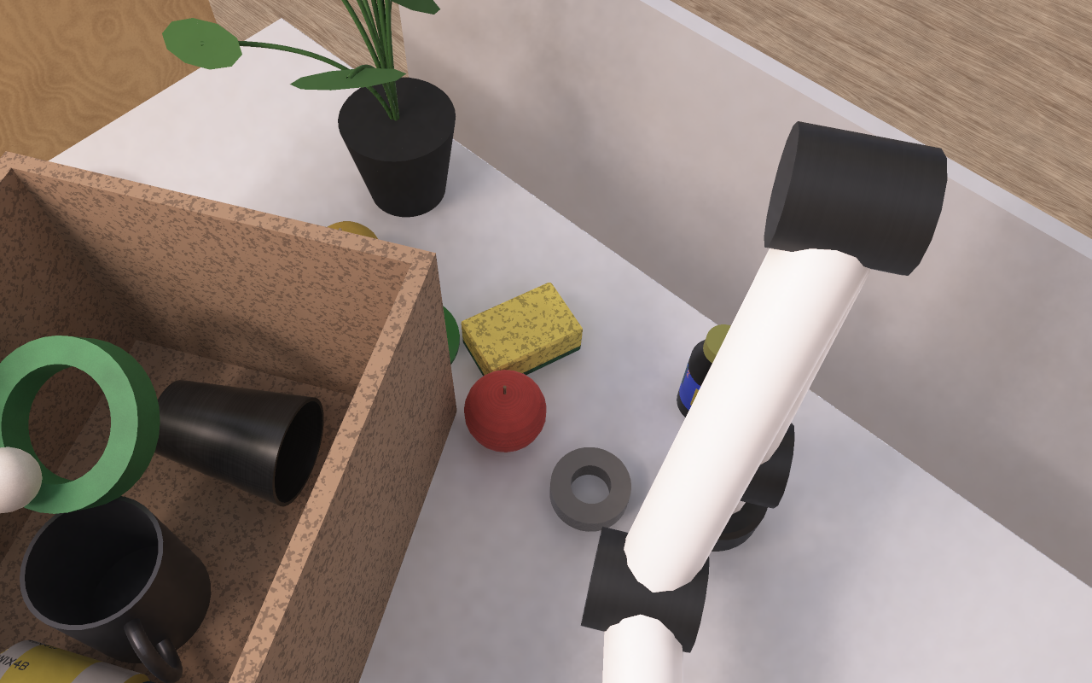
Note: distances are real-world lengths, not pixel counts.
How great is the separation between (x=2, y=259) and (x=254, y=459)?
212mm

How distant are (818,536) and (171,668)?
47.5 cm

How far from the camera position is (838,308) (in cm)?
42.2

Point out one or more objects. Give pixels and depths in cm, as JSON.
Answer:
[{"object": "cup", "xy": [242, 436], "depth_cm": 62.3}]

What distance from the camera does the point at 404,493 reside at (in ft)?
2.02

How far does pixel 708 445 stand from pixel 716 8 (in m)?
1.77

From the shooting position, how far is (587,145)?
1048 mm

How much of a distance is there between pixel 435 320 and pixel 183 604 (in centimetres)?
26.2

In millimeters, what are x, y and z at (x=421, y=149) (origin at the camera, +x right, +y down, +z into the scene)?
(-109, -167, 755)

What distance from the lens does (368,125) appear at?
30.25 inches

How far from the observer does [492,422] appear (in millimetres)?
666

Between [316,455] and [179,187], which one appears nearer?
[316,455]

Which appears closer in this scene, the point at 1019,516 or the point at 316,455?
the point at 316,455

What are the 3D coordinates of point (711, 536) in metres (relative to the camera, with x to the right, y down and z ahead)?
(0.093, 0.110, 0.489)

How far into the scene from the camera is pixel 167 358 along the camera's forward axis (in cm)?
74.5

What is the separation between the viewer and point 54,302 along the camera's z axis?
63.9 cm

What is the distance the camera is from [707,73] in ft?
2.75

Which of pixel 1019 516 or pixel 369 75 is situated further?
pixel 1019 516
